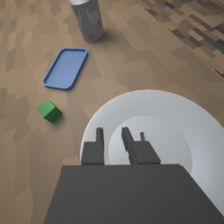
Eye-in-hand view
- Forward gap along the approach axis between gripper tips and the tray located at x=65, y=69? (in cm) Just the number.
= 25.9
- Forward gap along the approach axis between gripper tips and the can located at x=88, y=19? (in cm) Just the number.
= 27.1
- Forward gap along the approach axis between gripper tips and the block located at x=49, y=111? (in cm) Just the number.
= 12.2
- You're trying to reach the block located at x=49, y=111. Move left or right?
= left
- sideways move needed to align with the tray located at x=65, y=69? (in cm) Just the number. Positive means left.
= 11.8
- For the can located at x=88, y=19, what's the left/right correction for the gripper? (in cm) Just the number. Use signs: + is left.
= 4.4
